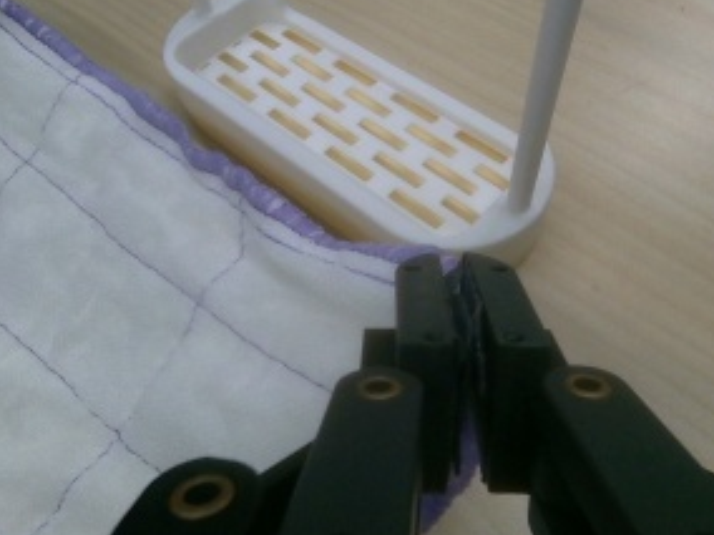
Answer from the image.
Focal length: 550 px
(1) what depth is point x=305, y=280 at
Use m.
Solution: 0.153
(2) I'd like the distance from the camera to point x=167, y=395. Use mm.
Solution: 150
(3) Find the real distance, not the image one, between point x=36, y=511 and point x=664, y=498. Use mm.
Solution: 157
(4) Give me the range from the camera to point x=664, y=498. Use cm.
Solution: 4.9
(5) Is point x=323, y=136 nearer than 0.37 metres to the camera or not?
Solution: Yes
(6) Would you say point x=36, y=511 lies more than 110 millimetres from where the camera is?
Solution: Yes
